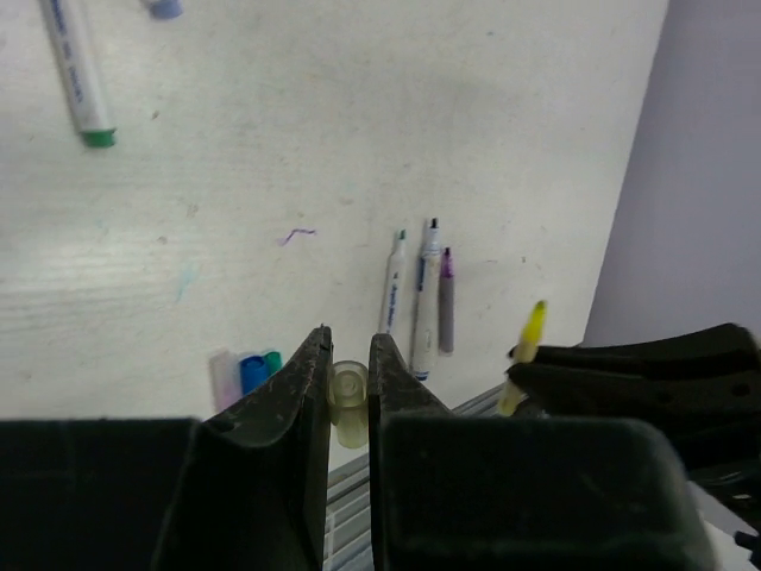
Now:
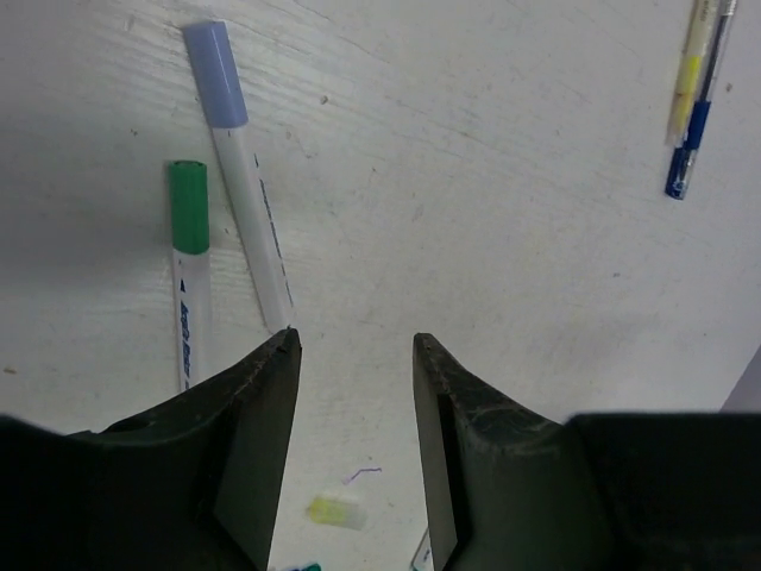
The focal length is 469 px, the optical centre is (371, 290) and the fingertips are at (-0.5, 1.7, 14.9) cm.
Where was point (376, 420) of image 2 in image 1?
[296, 163]
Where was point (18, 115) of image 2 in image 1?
out of view
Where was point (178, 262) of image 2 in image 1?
out of view
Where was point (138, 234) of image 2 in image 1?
out of view
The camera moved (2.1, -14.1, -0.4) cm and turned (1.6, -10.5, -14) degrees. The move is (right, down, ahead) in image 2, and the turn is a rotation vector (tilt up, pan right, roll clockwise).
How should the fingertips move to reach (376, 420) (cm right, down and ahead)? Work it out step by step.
In image 1: (296, 163)
Lens distortion: small
Without the rotation = (296, 163) rotated by (-1.6, 10.5, 14) degrees = (413, 174)
Shift in y = 174 - 420 = -246 px
Pixels from centre = 174 - 290 = -116 px
Depth = (focal length · move down - pixels from centre · move ahead) / shift = (469 · (-14.1) - (-116) · (-0.4)) / (-246) = (-6612.9 - 46.4) / (-246) = -6659.3 / (-246) = 27.1 cm
Right of the camera = (x - centre x) · depth / focal length = (376 - 371) · 27.1 / 469 = 0.3 cm
Down from the camera = (y - centre y) · depth / focal length = (420 - 290) · 27.1 / 469 = 7.5 cm
Offset = (right, down, depth) - fingertips = (0.3, 7.5, 27.1) - (-0.5, 1.7, 14.9) = (0.8, 5.8, 12.2) cm
Would closing now pinch that exact spot? no
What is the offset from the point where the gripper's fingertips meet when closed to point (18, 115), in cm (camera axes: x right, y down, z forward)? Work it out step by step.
In image 1: out of view, so can't triangulate
Depth by eye ≈ 13.1 cm
Right of the camera = (x - centre x) · depth / focal length = (18 - 371) · 13.1 / 469 = -9.9 cm
Down from the camera = (y - centre y) · depth / focal length = (115 - 290) · 13.1 / 469 = -4.9 cm
Offset = (right, down, depth) - fingertips = (-9.9, -4.9, 13.1) - (-0.5, 1.7, 14.9) = (-9.4, -6.6, -1.8) cm
Would closing now pinch that exact spot? no
